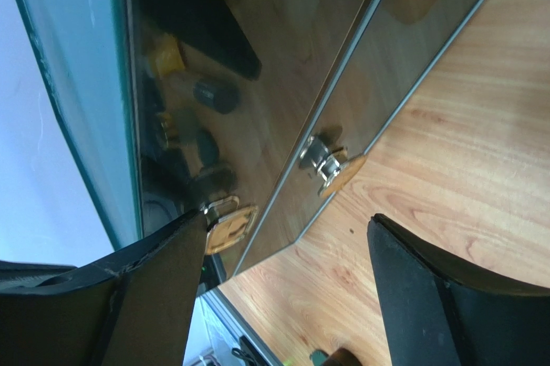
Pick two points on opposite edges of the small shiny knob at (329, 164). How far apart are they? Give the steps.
True size ~ 3.1 cm
Opposite edges: (318, 194), (336, 147)
Apparent size = sqrt((336 - 318)**2 + (194 - 147)**2) = 50 px
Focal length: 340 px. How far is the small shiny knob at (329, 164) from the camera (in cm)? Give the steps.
Distance = focal length * true size / apparent size = 340 * 3.1 / 50 = 21.1 cm
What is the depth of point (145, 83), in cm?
8.6
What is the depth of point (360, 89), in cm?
15.7
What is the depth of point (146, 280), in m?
0.086
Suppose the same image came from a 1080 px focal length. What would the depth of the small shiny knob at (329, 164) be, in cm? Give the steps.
Distance = focal length * true size / apparent size = 1080 * 3.1 / 50 = 67.0 cm
